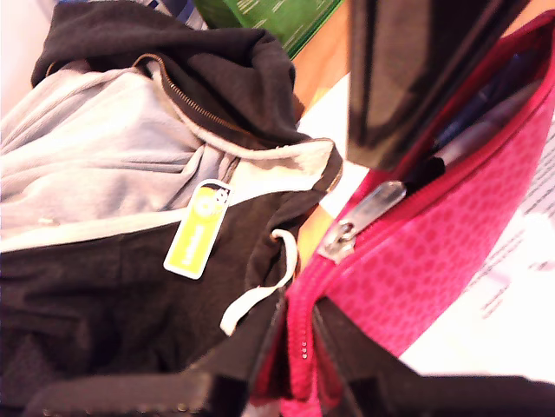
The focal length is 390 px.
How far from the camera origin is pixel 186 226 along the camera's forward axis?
380 millimetres

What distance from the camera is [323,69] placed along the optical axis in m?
0.460

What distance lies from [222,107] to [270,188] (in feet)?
0.331

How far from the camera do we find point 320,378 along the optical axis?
0.106 meters

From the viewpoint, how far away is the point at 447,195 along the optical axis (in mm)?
130

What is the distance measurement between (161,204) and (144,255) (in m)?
0.052

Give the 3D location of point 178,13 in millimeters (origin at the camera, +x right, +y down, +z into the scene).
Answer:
(-130, -246, 486)

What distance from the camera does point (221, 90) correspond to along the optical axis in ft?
1.291

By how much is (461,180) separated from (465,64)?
0.171 feet

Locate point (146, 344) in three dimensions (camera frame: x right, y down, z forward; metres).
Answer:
(-0.125, 0.119, 0.359)

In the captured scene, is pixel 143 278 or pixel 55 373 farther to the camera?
pixel 143 278

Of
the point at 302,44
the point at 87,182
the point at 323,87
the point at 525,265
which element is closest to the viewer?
the point at 525,265

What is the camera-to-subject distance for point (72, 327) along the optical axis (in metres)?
0.314

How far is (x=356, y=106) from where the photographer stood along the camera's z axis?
10.4 cm

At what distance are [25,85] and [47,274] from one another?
296 mm

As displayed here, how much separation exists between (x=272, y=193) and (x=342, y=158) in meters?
0.076

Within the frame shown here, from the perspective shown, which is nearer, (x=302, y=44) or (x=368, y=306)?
(x=368, y=306)

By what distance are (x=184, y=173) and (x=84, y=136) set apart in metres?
0.092

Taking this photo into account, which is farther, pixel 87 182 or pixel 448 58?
pixel 87 182

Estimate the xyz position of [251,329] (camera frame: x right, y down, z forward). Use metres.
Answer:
(-0.008, 0.029, 0.100)

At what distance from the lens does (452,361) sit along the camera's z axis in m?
0.267

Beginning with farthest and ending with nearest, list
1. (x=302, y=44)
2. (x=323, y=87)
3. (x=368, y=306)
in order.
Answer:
(x=302, y=44), (x=323, y=87), (x=368, y=306)

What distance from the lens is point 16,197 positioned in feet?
1.089
